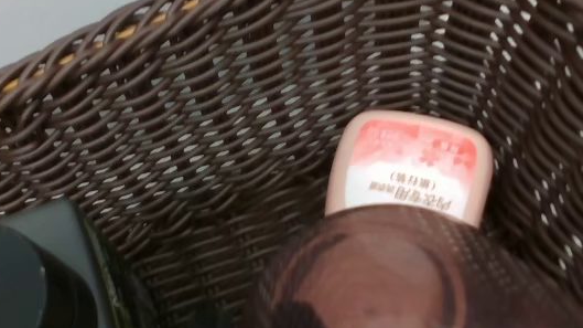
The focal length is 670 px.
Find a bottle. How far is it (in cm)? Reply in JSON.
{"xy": [430, 162], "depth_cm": 21.7}
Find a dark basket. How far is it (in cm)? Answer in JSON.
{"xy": [187, 116], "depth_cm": 24.1}
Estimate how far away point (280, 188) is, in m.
0.274
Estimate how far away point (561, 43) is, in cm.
20.1
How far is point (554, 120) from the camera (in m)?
0.210
